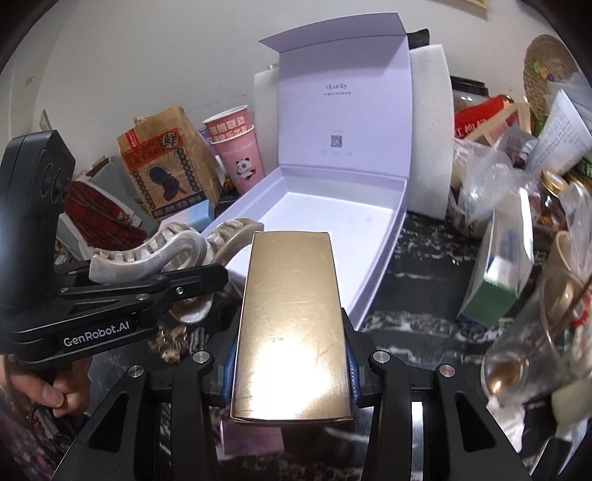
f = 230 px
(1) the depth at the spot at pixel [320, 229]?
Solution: 329 mm
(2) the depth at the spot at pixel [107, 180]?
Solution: 763 mm
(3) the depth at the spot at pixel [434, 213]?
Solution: 277 mm
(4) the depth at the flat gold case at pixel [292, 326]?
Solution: 91 mm
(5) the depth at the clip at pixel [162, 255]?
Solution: 119 mm
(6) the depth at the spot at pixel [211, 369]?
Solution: 72 mm
